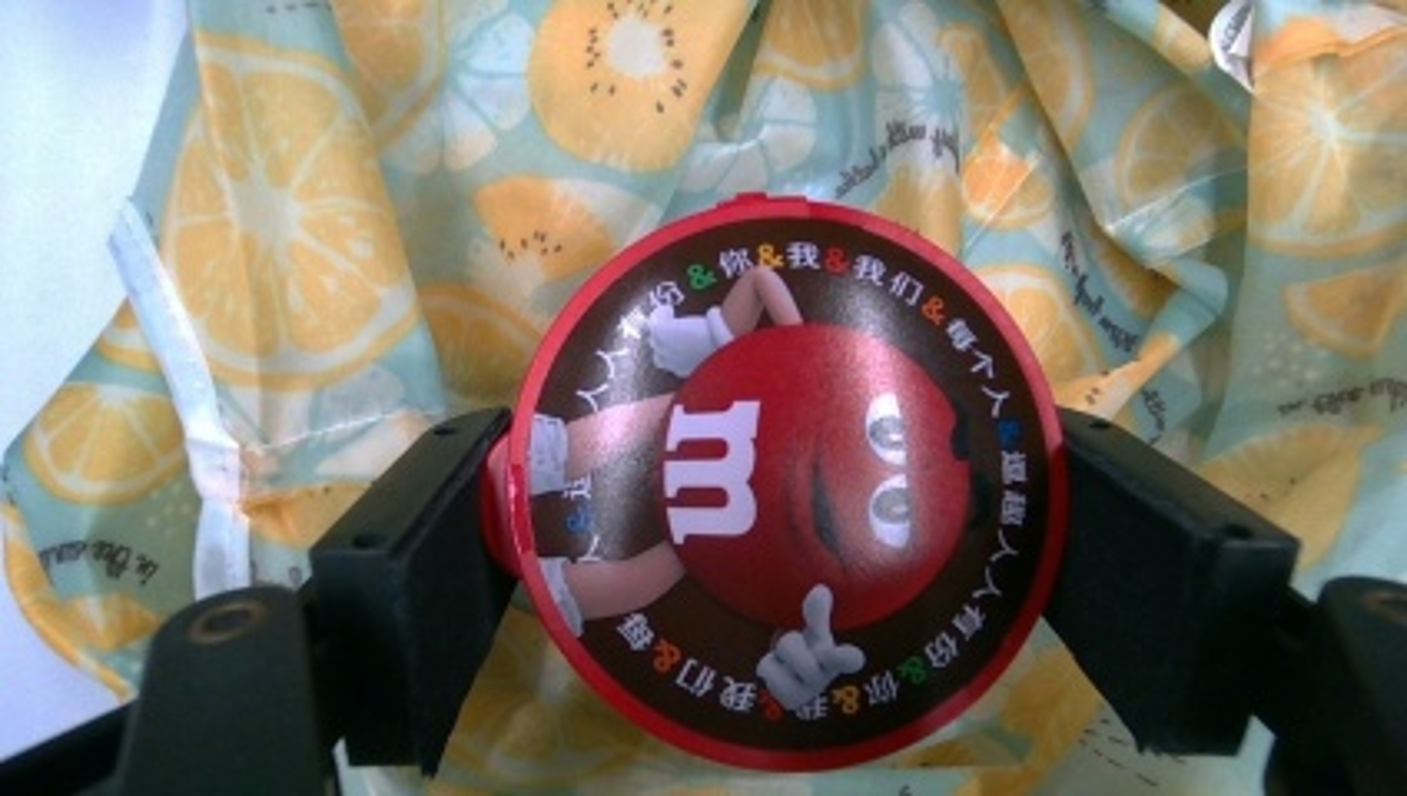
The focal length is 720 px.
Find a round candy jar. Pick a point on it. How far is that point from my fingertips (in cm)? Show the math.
Where the fingertips would meet: pixel (759, 439), depth ≈ 11.2 cm
Round candy jar: pixel (781, 482), depth ≈ 8.1 cm
Forward = object depth - fingertip depth = 8.1 - 11.2 = -3.1 cm
Right of the fingertips ≈ 0.0 cm
Down from the fingertips ≈ 0.3 cm
Straight-line distance = √(forward² + right² + down²) = √((-3.1)² + 0.0² + 0.3²) = 3.1 cm
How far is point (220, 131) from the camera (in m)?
0.10
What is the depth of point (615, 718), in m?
0.12
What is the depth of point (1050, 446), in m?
0.08
